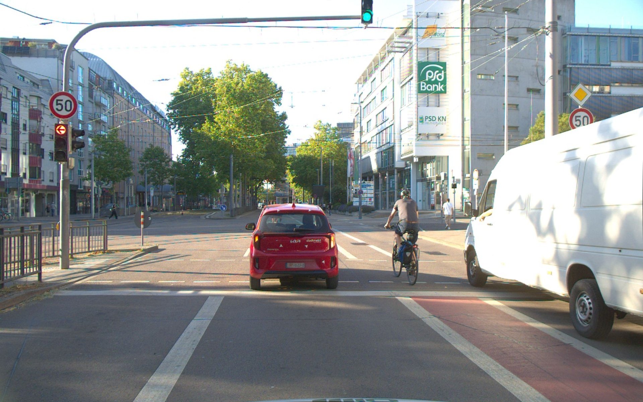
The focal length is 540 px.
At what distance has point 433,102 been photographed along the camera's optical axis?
66297mm

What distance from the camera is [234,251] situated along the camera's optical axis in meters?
17.1

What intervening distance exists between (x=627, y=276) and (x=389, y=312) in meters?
3.15

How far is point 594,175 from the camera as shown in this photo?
21.7 ft

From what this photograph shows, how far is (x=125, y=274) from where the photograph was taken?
37.3ft

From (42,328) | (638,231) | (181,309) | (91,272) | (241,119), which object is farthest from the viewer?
(241,119)

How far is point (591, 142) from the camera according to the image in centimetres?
683

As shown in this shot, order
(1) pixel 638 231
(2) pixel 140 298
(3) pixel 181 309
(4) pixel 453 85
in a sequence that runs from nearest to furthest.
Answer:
(1) pixel 638 231 → (3) pixel 181 309 → (2) pixel 140 298 → (4) pixel 453 85

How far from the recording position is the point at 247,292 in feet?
30.4

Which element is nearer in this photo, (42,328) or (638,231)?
(638,231)

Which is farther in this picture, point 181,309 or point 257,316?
point 257,316

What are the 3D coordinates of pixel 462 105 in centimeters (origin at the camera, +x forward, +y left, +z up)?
(6356, -1596, 1037)

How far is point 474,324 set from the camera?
7055 millimetres

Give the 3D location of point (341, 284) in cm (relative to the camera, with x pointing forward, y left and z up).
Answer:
(989, -26, -151)

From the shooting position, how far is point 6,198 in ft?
199

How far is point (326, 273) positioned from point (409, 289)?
5.56 feet

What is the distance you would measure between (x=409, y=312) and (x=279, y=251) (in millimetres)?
2584

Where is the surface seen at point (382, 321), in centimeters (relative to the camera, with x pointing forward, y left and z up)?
(719, -74, -157)

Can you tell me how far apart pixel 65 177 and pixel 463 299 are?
3178 inches

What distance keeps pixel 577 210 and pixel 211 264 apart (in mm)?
9068

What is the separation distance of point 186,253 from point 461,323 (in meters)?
11.3

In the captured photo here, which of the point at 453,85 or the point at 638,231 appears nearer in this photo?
the point at 638,231

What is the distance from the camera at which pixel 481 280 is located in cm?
1020
